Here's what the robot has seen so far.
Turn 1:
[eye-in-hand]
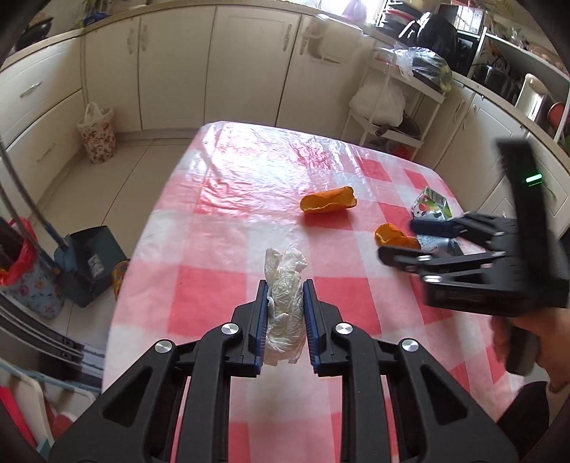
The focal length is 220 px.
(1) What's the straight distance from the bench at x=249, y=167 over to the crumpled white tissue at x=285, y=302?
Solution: 18.8 cm
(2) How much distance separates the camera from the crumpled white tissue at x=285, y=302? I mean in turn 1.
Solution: 11.3 cm
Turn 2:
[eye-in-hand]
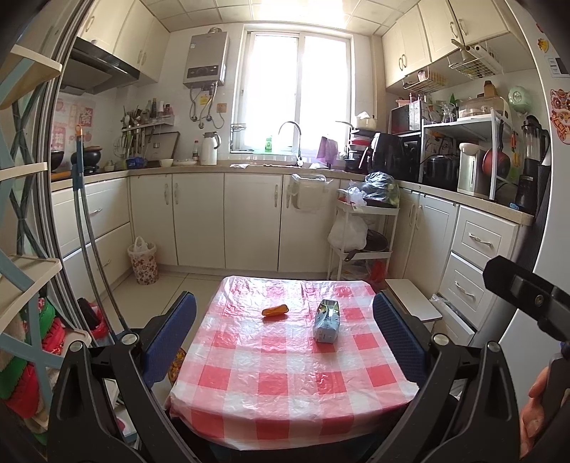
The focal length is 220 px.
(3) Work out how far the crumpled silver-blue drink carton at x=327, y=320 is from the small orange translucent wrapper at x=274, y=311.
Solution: 14.1 cm
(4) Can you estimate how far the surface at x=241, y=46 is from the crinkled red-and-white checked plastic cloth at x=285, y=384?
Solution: 235.9 cm
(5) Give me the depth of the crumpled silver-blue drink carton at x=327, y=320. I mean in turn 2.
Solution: 47.6 cm
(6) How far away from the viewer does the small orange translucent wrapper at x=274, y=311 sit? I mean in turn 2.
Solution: 54.2 cm
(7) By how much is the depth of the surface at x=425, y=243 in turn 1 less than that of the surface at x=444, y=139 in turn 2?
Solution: 97.1 cm
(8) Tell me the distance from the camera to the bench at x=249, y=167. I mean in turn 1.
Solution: 25.6 cm
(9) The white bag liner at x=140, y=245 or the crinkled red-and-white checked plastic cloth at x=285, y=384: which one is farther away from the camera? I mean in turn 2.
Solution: The white bag liner
